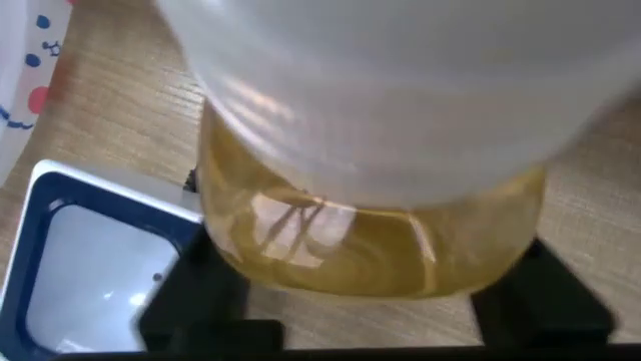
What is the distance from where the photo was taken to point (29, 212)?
138 millimetres

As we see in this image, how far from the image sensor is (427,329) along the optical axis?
0.183 m

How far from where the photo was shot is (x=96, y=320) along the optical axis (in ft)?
0.433

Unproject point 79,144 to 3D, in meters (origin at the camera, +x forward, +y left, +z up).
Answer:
(0.213, 0.157, 0.022)

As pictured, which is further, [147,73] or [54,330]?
[147,73]

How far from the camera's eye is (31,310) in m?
0.136

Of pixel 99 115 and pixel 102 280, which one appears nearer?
pixel 102 280

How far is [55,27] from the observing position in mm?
189

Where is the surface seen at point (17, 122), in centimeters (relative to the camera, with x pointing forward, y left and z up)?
(18.9, 17.6, 3.2)

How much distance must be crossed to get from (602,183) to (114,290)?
25.7 cm

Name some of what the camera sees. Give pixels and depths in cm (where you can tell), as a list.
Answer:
- bottle [371,231]
- scanner [90,271]: 13.2 cm

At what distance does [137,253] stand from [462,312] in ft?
0.557

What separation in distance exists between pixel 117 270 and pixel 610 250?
0.826 feet

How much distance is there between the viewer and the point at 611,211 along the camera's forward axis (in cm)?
18.6

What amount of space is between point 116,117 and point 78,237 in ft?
0.352

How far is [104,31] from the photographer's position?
0.222 meters

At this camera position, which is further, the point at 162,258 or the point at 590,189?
the point at 590,189

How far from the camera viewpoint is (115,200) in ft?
0.435
